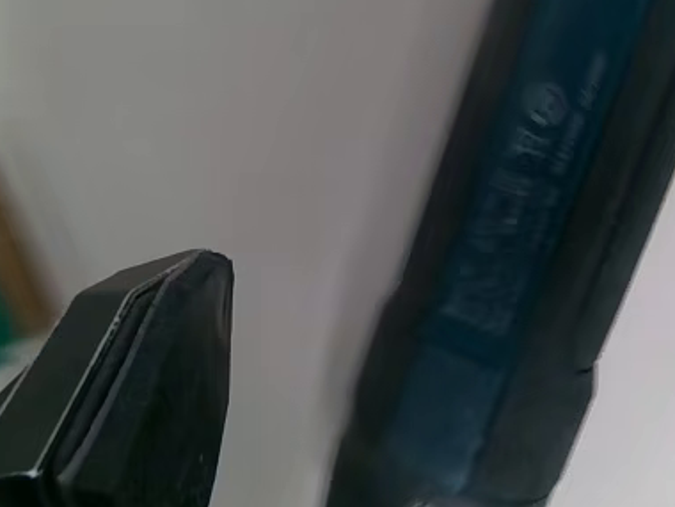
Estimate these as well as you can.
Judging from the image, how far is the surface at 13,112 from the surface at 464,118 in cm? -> about 9.9 cm
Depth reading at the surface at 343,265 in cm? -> about 13.7 cm
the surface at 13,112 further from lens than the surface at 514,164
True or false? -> true
